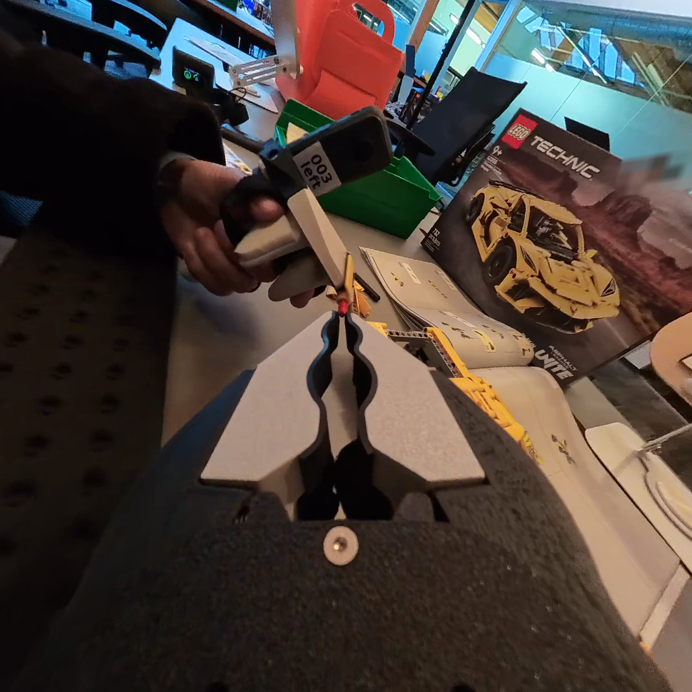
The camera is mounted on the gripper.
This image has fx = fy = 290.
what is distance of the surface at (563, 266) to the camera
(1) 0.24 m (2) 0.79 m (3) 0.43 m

(3) 0.43 m

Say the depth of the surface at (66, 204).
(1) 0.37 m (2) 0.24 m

(2) 0.24 m

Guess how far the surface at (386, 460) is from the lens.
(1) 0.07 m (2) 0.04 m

(1) 0.07 m

